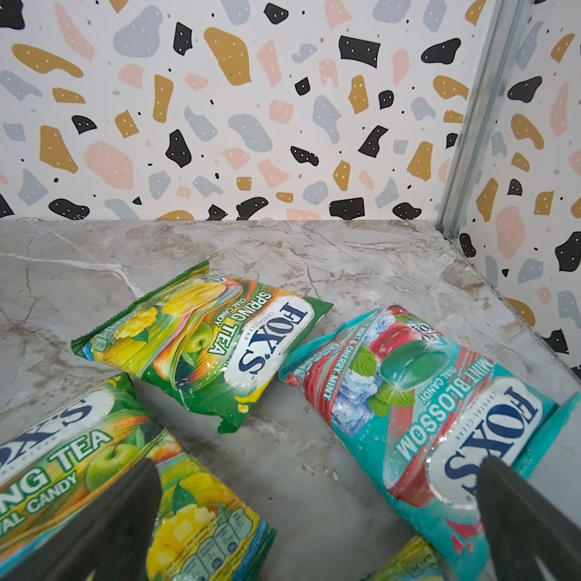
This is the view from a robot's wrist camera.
1. Check which is nearer my gripper tips — the teal snack packet at x=424, y=408 or the bag at x=205, y=337.
The teal snack packet
